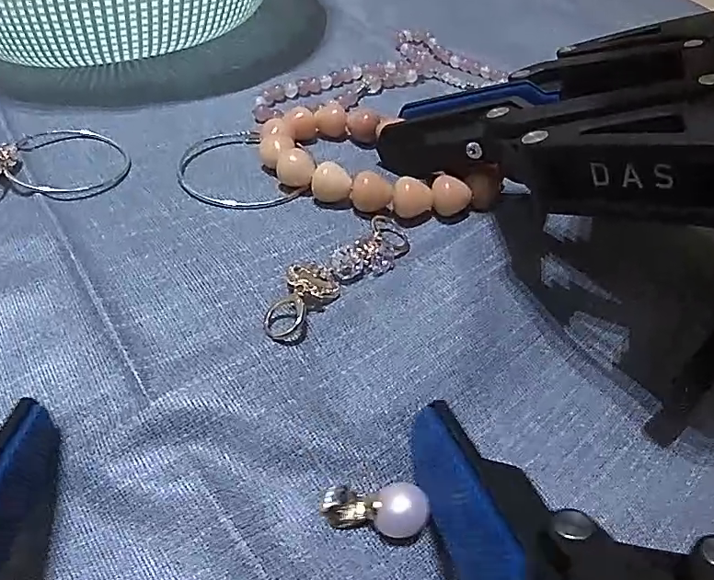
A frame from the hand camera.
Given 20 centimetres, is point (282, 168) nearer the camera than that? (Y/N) Y
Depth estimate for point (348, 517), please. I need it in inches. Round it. Approximately 4 inches
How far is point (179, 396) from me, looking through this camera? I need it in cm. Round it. Approximately 11 centimetres
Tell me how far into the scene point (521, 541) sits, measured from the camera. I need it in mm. Approximately 74 millimetres
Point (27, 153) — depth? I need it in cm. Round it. Approximately 17 centimetres
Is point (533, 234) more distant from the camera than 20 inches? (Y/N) N
